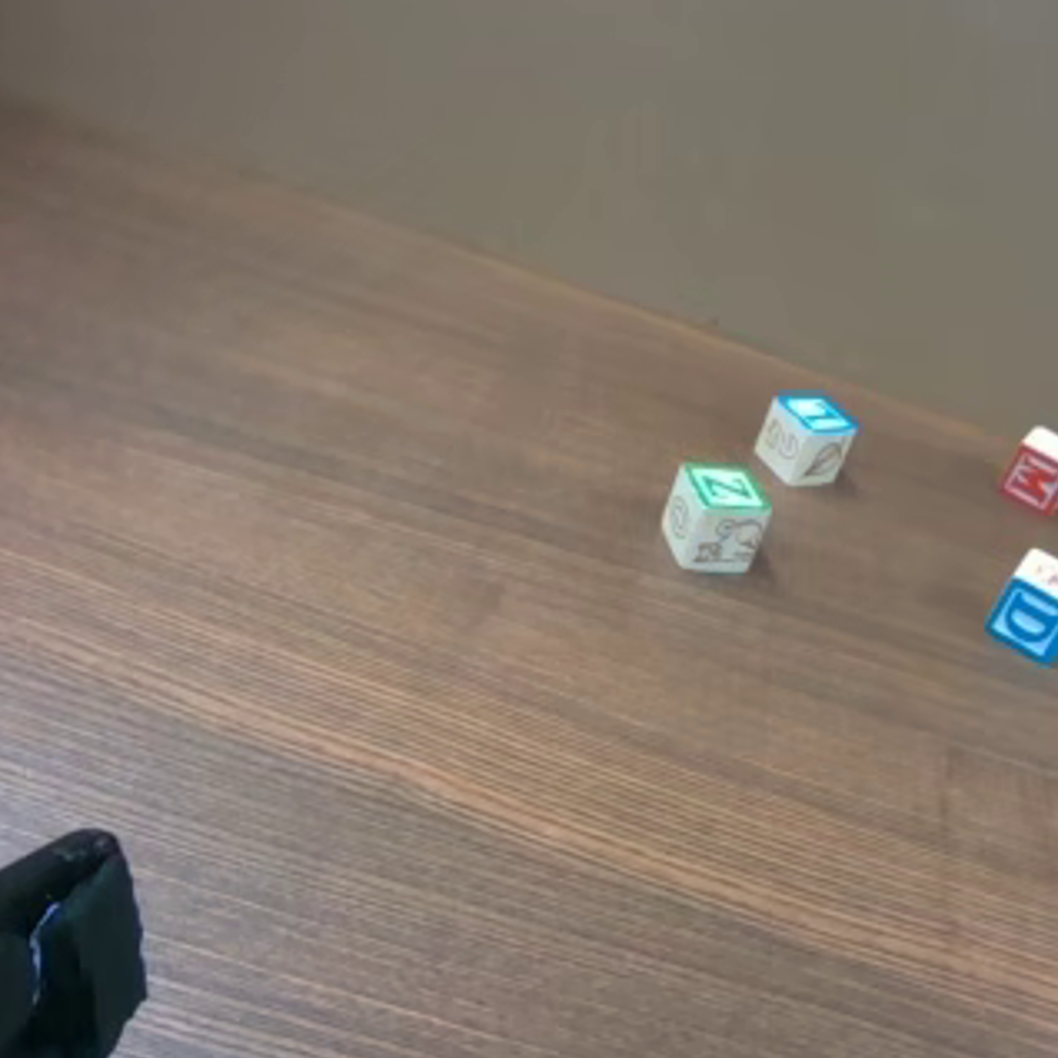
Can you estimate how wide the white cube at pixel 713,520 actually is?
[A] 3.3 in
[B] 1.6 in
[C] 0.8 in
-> [B]
